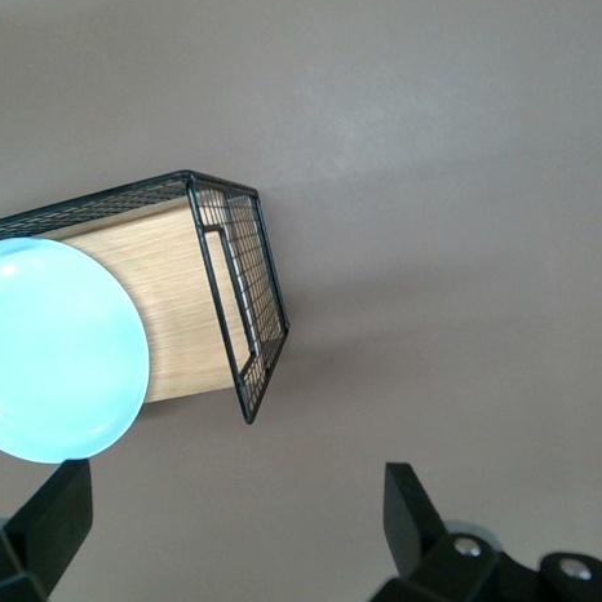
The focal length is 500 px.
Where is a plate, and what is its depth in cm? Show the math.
Location: (41, 350)
Edges: (39, 239), (39, 461)
Span in the image = 461 - 239 = 222 px
Actual span ≈ 18.9 cm
Depth = focal length × actual span / span in the image = 500 × 18.9 / 222 = 42.6 cm
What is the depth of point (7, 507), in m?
0.64
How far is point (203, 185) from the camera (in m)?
0.32
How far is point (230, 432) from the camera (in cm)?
58.2
